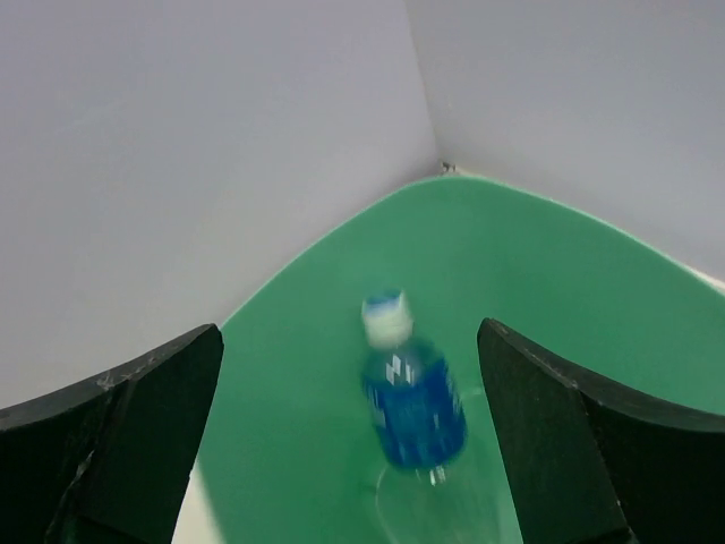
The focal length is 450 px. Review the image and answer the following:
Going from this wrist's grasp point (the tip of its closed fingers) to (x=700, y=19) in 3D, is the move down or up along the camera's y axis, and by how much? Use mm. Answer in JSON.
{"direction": "up", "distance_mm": 197}

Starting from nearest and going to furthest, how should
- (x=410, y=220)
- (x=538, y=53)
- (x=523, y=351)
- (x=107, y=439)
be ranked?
(x=107, y=439) → (x=523, y=351) → (x=410, y=220) → (x=538, y=53)

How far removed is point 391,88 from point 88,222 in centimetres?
37.8

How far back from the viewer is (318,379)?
0.956 ft

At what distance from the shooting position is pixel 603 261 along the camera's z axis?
8.75 inches

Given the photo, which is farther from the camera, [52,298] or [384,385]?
[52,298]

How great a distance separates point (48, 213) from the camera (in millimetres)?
399

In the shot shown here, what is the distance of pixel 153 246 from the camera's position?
1.559ft

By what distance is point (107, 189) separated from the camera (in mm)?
420

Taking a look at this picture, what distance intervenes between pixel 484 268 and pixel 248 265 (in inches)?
13.94

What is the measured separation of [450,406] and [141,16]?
39.6cm

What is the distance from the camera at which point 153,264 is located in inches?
19.08

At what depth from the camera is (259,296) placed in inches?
9.56

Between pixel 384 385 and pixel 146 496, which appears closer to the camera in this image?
pixel 146 496

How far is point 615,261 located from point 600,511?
17.1cm

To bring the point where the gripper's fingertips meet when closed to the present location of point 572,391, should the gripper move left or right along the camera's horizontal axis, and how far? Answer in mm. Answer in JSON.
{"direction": "right", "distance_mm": 46}

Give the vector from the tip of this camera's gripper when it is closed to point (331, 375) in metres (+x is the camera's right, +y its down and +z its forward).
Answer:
(-0.017, 0.047, 0.149)

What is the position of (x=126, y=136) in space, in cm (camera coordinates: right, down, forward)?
(-21.9, -12.8, 40.8)

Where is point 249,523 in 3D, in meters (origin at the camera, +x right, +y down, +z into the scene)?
(-0.055, 0.117, 0.210)

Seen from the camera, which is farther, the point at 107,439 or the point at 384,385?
the point at 384,385

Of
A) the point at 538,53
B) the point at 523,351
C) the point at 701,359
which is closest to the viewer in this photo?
the point at 523,351

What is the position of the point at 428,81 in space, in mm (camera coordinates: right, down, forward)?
(83, -251, 575)

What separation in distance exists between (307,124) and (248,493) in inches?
16.09

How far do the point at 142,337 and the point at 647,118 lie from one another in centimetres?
56.4

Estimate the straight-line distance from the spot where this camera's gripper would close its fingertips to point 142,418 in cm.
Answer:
6.9

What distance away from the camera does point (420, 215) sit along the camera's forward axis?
0.883 ft

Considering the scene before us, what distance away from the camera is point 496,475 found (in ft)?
1.034
